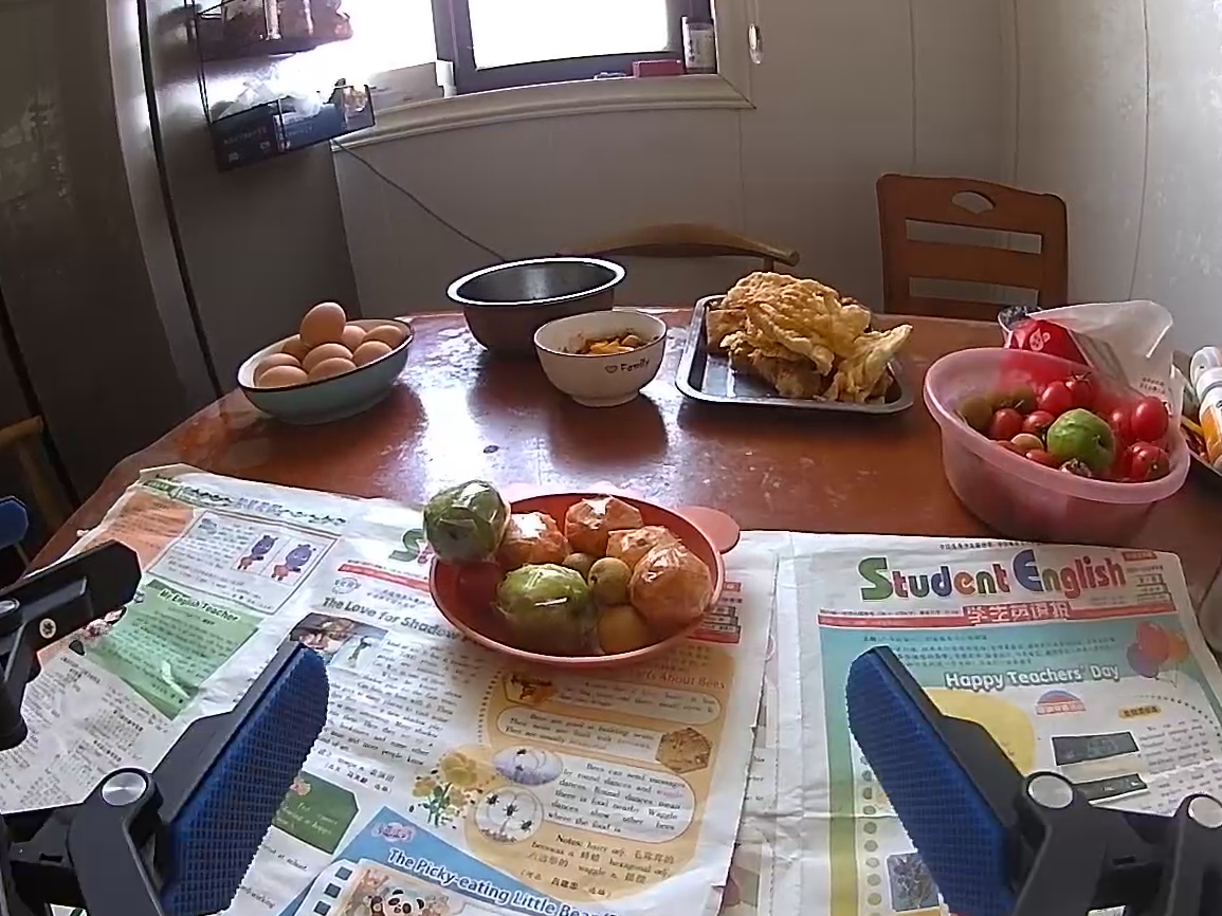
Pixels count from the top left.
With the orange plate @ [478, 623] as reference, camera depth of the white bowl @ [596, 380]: farther.
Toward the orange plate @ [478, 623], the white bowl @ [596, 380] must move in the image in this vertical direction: down.
